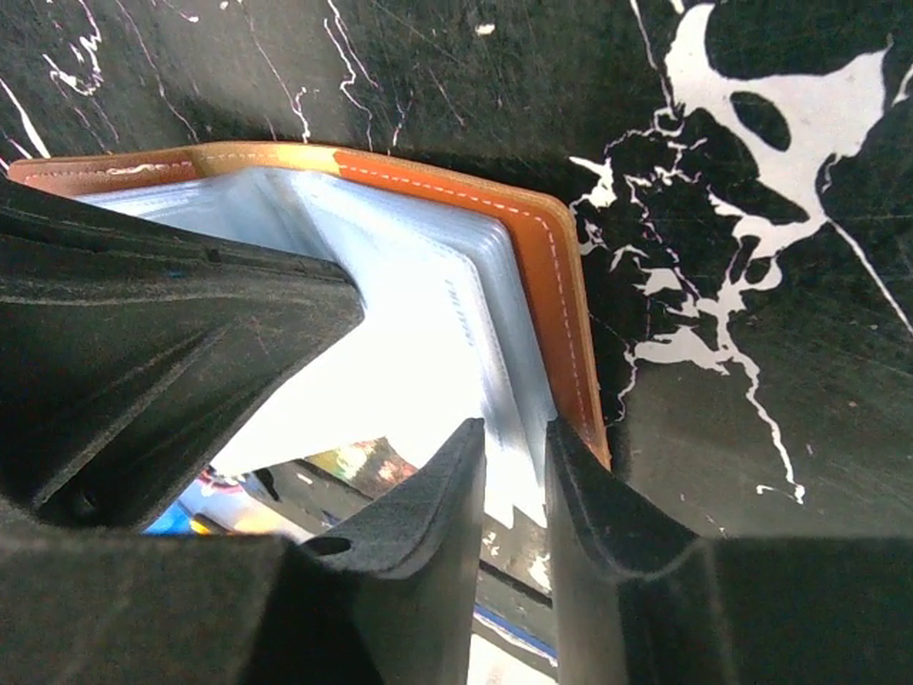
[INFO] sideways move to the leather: 4 inches to the left
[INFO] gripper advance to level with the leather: 2 inches
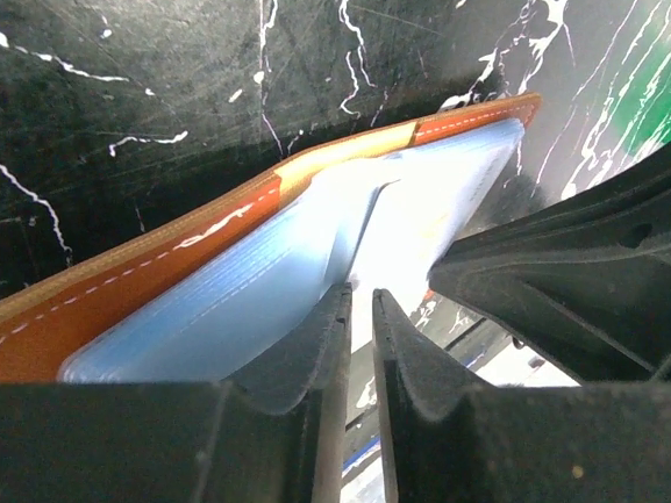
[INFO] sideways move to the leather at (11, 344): 2 inches to the left
